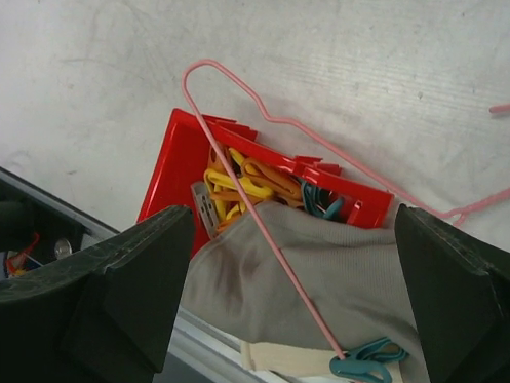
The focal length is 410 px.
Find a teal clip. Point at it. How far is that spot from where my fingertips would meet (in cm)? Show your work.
Where the fingertips would meet: at (286, 209), depth ≈ 14.9 cm
Teal clip: at (361, 365), depth ≈ 27.2 cm
Forward = object depth − fingertip depth = 27.2 − 14.9 = 12.3 cm
Right of the fingertips ≈ 4.8 cm
Down from the fingertips ≈ 12.1 cm
Distance = √(forward² + right² + down²) = √(12.3² + 4.8² + 12.1²) = 17.9 cm
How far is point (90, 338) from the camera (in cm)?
7.9
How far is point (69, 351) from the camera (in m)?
0.07
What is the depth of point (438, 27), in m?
0.31
